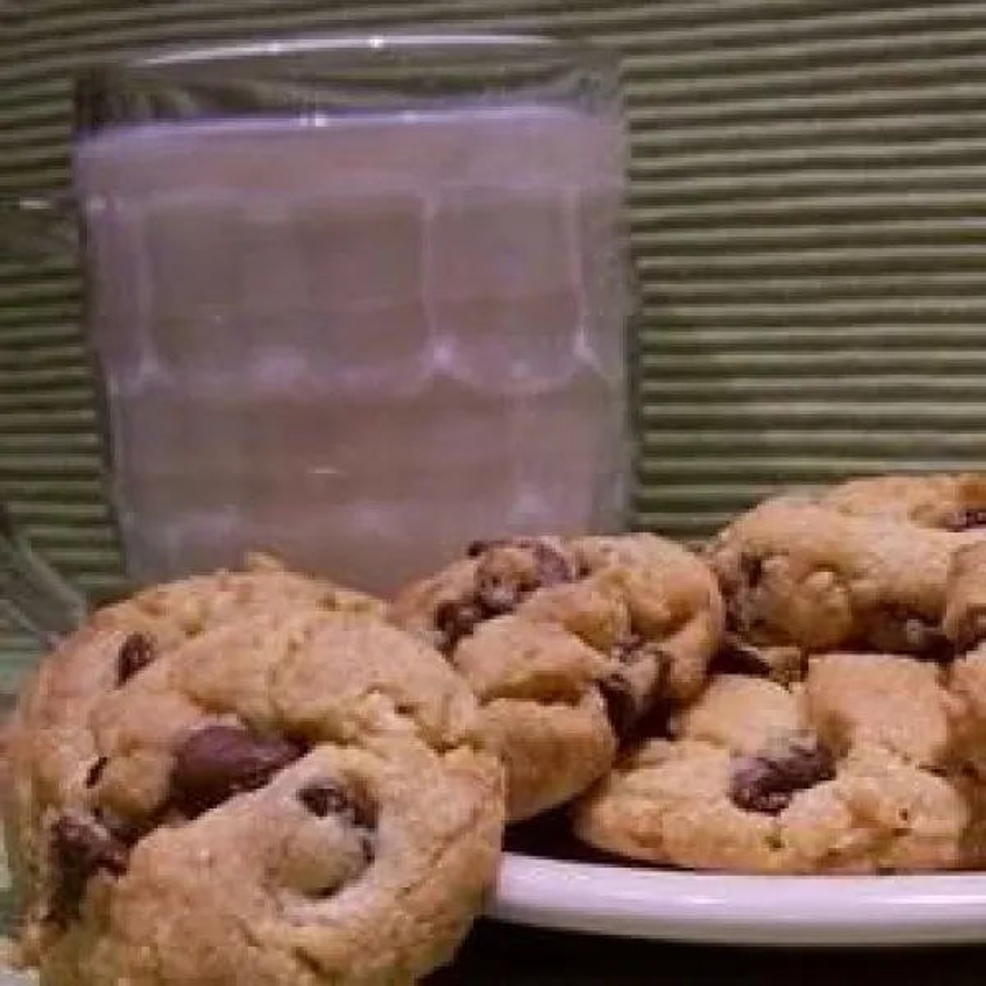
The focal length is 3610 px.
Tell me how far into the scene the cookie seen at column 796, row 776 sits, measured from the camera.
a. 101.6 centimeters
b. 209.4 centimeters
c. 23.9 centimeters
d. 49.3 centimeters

d

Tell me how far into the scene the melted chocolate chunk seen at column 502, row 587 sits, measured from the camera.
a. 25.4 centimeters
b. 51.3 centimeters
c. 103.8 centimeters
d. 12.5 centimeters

b

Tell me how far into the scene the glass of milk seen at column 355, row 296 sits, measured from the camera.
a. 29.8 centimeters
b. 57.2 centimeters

b

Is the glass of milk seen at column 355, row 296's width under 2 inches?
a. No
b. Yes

a

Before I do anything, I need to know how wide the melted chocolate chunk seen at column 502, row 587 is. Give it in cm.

1.1 centimeters.

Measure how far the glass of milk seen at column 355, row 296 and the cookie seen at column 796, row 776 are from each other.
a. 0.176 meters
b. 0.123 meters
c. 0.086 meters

b

